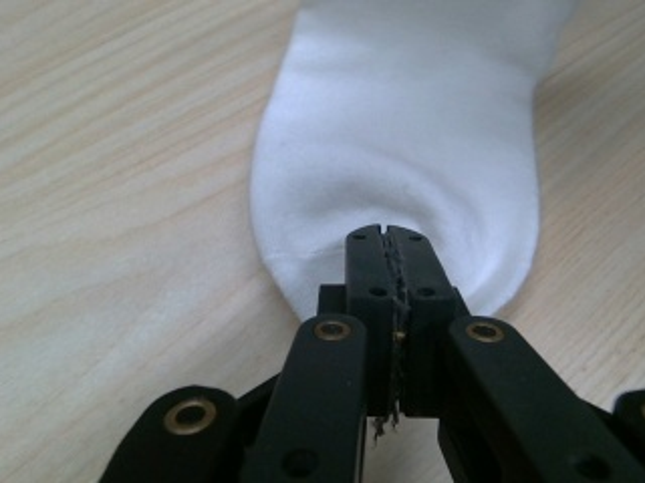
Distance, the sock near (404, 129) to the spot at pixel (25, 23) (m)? I'd say 0.132 m.
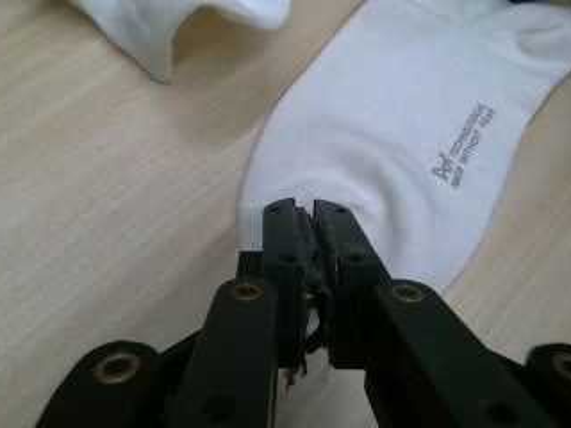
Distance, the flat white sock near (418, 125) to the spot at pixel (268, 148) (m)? I'd say 0.057 m.
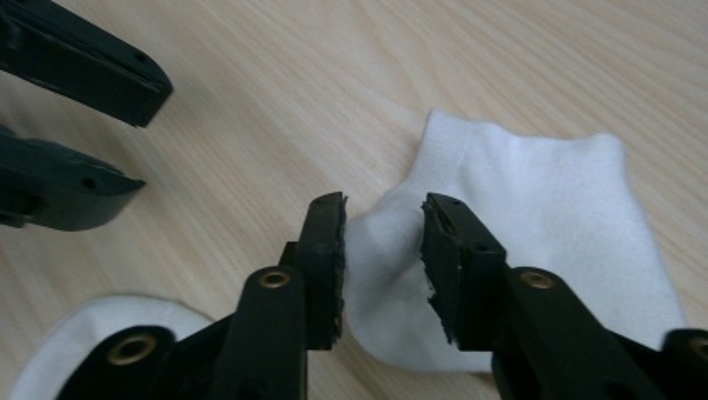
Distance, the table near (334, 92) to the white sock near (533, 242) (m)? I'd say 0.097 m.
